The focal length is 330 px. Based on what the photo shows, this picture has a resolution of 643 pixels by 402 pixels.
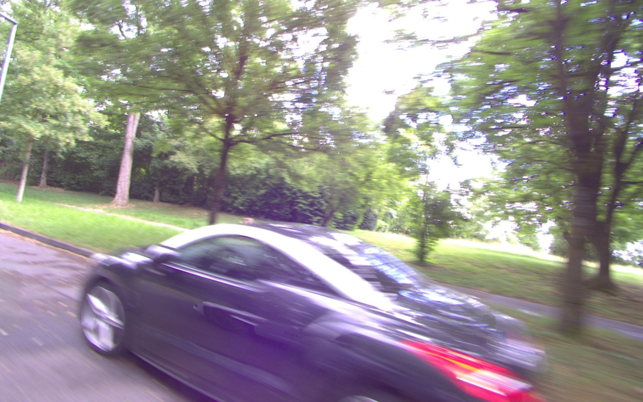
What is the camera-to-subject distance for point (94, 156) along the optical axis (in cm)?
2326

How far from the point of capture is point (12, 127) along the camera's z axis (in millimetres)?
10987

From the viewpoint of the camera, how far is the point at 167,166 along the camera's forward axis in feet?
65.4

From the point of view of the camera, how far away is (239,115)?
20.5 feet

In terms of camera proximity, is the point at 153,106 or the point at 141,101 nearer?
the point at 153,106

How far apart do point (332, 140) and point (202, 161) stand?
1280cm

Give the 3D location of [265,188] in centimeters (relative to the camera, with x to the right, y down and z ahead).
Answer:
(-318, -115, 1815)

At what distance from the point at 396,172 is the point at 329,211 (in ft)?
12.4

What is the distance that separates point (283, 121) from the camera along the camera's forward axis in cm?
571

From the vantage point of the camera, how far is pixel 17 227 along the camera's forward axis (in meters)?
7.99

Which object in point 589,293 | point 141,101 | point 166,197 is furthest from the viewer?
point 166,197

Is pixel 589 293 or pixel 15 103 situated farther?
pixel 15 103

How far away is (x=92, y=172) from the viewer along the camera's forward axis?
76.8 ft

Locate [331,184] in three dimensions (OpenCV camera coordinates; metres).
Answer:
(0.35, -1.08, 14.47)

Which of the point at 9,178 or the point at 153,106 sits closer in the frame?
the point at 153,106

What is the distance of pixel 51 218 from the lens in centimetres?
931

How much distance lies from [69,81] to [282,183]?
9658 mm

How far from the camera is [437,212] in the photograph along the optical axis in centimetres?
1191

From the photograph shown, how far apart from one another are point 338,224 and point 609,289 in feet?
37.0

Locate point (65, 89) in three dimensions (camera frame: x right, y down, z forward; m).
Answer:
(-9.35, -4.22, 11.99)

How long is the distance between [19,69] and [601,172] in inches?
658

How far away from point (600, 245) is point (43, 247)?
15134 mm

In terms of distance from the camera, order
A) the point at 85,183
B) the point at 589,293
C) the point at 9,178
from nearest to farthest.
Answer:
1. the point at 589,293
2. the point at 85,183
3. the point at 9,178
